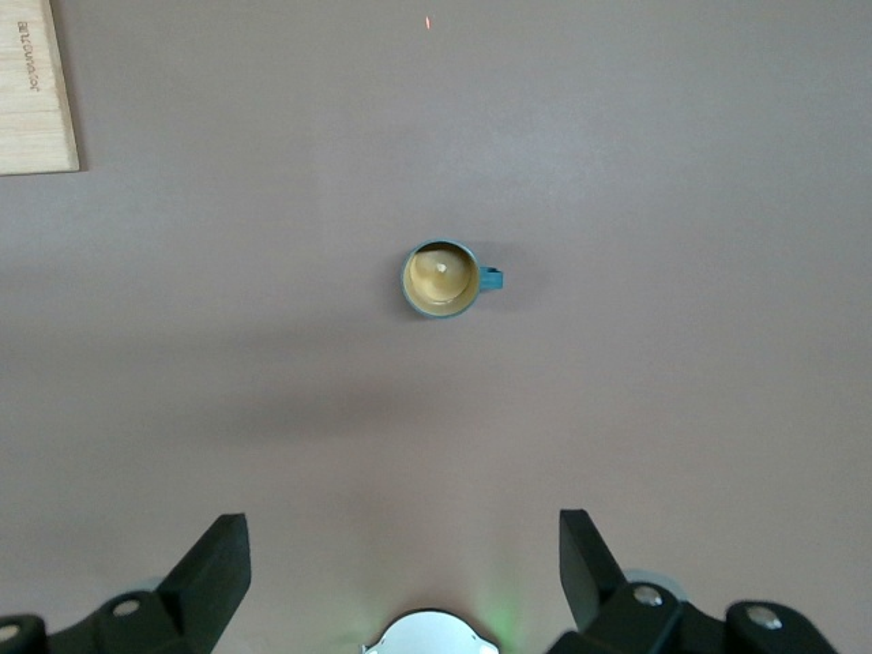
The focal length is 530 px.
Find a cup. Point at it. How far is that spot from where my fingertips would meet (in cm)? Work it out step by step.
Where the fingertips would meet: pixel (404, 521), depth ≈ 16.4 cm
Cup: pixel (443, 278), depth ≈ 63.4 cm
Ahead = object depth − fingertip depth = 63.4 − 16.4 = 47.0 cm
Right of the fingertips ≈ 1.6 cm
Down from the fingertips ≈ -12.0 cm
Total distance = √(ahead² + right² + down²) = √(47.0² + 1.6² + (-12.0)²) = 48.5 cm
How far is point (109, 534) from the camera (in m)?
0.713
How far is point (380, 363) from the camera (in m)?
0.659
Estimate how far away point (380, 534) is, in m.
0.705
